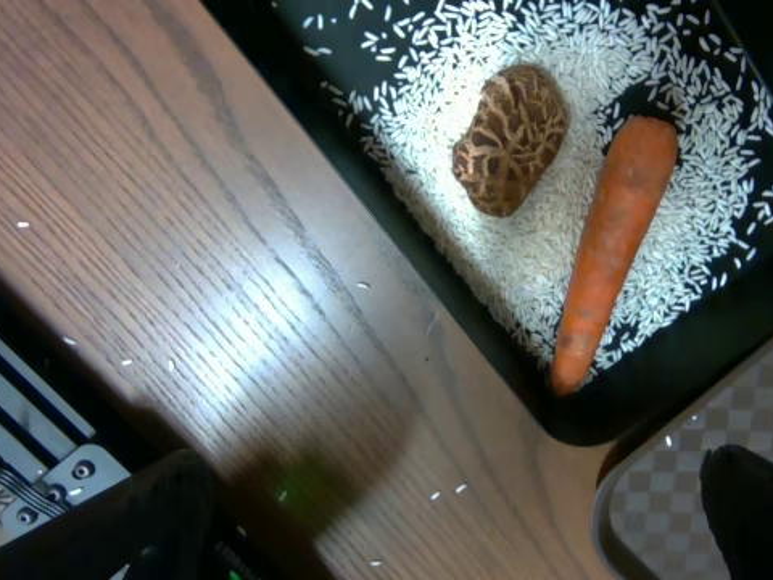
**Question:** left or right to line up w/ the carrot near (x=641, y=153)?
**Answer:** Right.

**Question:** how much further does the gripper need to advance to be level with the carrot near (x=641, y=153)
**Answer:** Around 0.153 meters.

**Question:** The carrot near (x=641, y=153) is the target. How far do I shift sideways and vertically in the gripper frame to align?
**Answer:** 0.078 meters to the right; 0.027 meters up.

